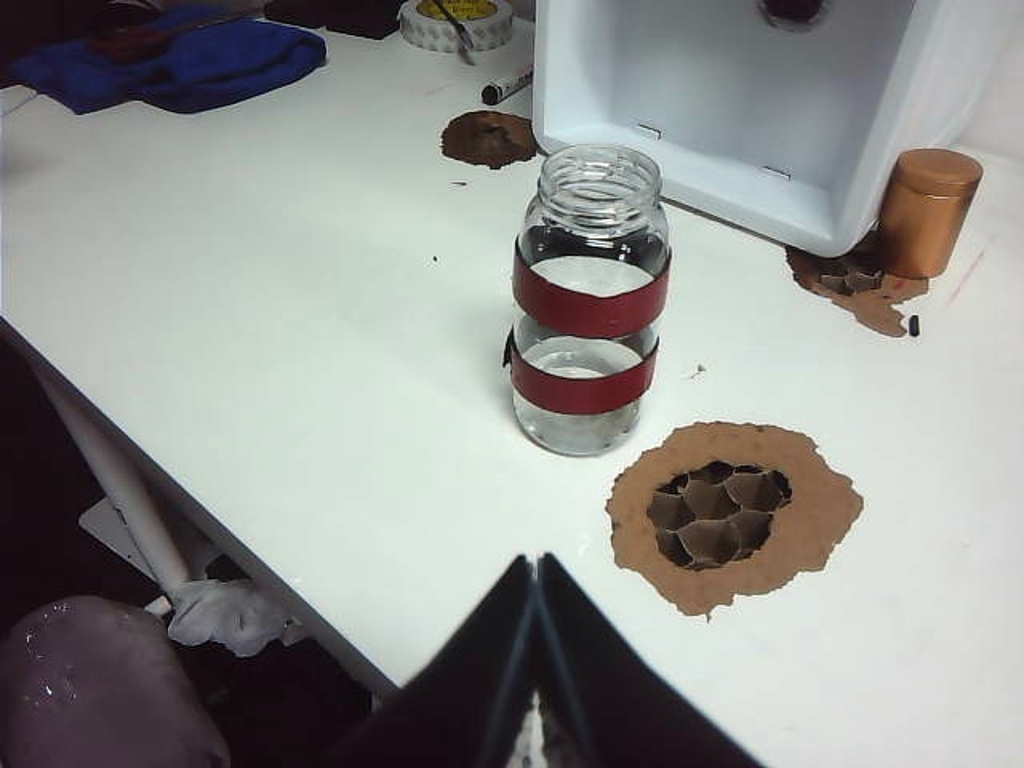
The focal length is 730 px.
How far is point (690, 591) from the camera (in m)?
0.290
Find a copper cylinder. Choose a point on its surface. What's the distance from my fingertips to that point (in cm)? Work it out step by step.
Where the fingertips would meet: pixel (453, 665), depth ≈ 9.6 cm
Copper cylinder: pixel (925, 210), depth ≈ 42.7 cm
Ahead = object depth - fingertip depth = 42.7 - 9.6 = 33.1 cm
Right of the fingertips ≈ 24.5 cm
Down from the fingertips ≈ -13.8 cm
Straight-line distance = √(ahead² + right² + down²) = √(33.1² + 24.5² + (-13.8)²) = 43.4 cm
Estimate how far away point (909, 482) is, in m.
0.335
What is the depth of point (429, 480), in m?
0.330
